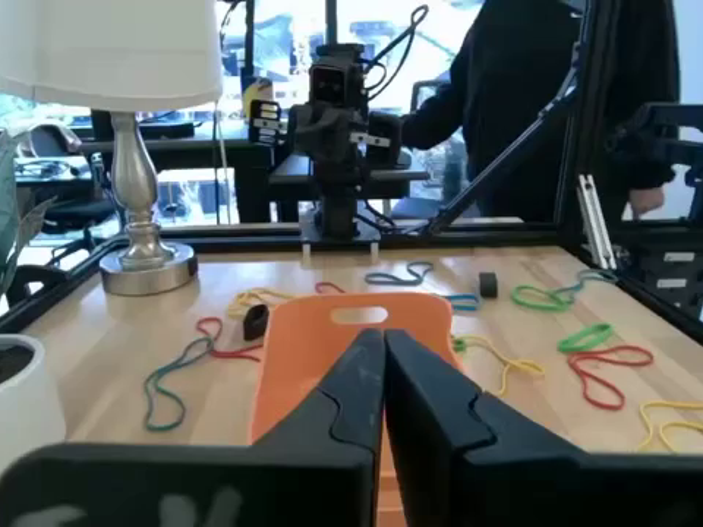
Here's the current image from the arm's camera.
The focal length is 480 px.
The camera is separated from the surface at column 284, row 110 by 598 mm.
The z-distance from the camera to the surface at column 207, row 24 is 543 mm.
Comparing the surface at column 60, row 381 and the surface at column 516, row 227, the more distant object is the surface at column 516, row 227.
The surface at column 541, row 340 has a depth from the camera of 484 mm.
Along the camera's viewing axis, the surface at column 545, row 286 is 613 mm out.
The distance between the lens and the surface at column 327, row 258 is 724 mm.
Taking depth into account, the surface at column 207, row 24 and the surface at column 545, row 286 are 520 mm apart.
